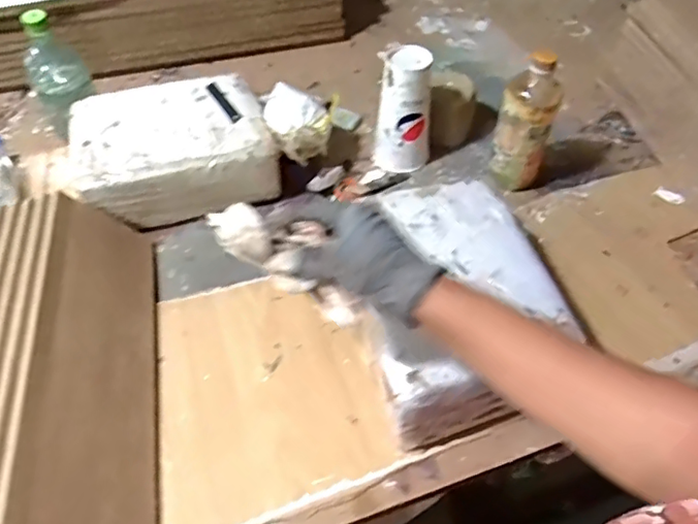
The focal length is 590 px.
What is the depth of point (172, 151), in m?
0.796
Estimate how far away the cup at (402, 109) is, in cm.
85.2
